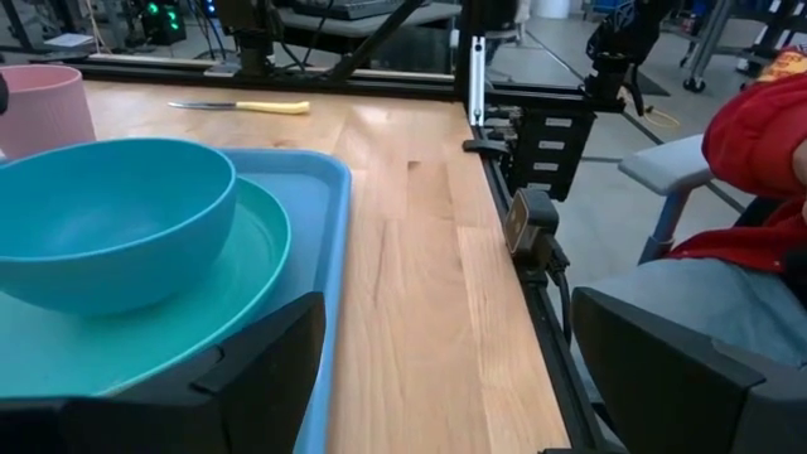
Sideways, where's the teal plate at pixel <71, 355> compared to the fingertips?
Left: 20.7 centimetres
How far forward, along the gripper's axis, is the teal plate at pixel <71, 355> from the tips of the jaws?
Approx. 10.0 centimetres
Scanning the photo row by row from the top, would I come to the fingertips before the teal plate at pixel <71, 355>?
Yes
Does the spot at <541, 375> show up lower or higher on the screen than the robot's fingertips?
Lower
